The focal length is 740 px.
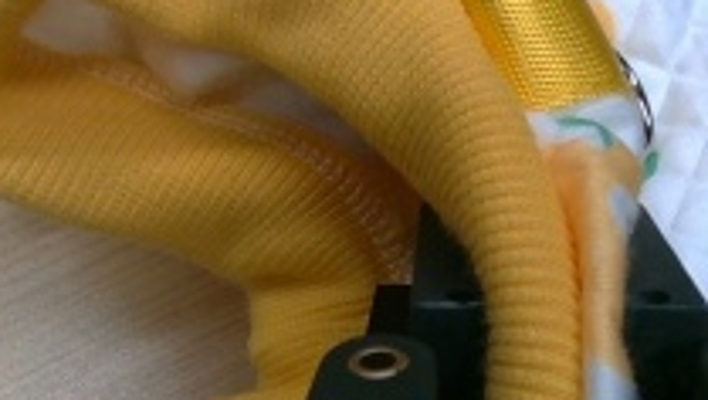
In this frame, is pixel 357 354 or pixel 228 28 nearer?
pixel 357 354

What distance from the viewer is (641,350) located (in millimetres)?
76

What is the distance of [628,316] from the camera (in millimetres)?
77

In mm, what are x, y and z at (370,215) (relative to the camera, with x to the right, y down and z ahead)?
(3, 3, 122)

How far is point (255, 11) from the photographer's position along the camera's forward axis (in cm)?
9.6

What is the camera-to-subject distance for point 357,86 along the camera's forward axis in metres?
0.093

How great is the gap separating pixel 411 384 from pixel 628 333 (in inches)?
1.00

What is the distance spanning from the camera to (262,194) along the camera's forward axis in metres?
0.121

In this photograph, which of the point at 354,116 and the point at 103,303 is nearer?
the point at 354,116

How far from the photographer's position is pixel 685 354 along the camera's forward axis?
0.248ft

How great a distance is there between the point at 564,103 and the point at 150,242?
0.072m

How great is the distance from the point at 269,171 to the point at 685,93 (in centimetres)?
7.9

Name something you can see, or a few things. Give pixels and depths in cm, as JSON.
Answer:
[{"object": "yellow ribbed cuff", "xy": [248, 22], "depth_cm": 9.7}]

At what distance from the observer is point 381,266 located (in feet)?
0.404

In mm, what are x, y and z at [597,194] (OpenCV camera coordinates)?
(30, -1, 86)

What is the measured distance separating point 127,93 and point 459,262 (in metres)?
0.064

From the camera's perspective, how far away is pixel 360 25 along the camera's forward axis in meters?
0.091

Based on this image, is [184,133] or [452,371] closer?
[452,371]
